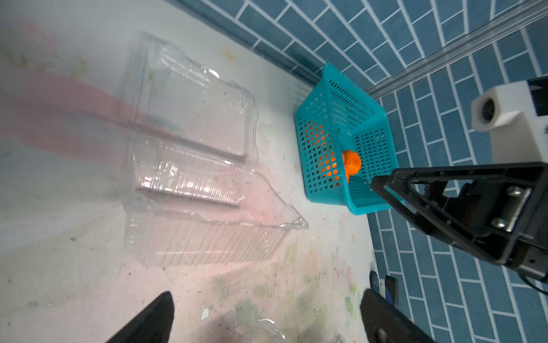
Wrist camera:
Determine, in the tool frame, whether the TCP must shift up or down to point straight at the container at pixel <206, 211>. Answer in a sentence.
To aim directly at the container at pixel <206, 211>, the end effector must shift, in its own frame, down.

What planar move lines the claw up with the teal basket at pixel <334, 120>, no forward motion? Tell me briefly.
Roughly 0.116 m to the right and 0.028 m up.

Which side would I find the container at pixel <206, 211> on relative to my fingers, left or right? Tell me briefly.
Left, as far as I can tell.

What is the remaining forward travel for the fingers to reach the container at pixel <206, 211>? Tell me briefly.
About 0.153 m along the axis.

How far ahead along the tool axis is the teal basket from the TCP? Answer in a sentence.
I'd say 0.282 m.

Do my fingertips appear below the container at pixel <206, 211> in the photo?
Yes.

